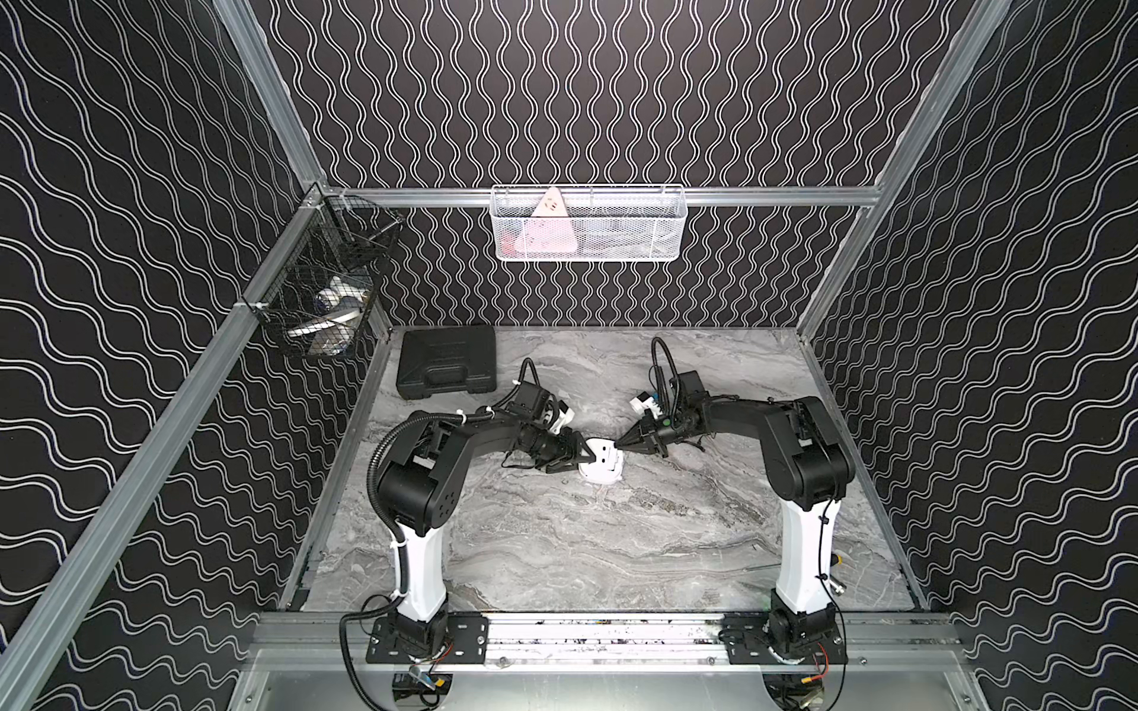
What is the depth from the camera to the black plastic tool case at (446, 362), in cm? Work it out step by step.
Real size ≈ 23.8 cm
Edge pixels: (397, 364), (495, 361)
Apparent size = √((495 − 397)² + (364 − 361)²) = 98 px
Focal length ≈ 440 px
Distance from the camera = focal length × real size ÷ apparent size = 440 × 23.8 ÷ 98 = 106.9 cm
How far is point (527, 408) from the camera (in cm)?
82.7
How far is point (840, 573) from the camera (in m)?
0.83
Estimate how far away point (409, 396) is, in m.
1.06
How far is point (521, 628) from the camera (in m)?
0.78
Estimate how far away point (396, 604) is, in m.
0.62
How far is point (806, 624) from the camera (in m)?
0.65
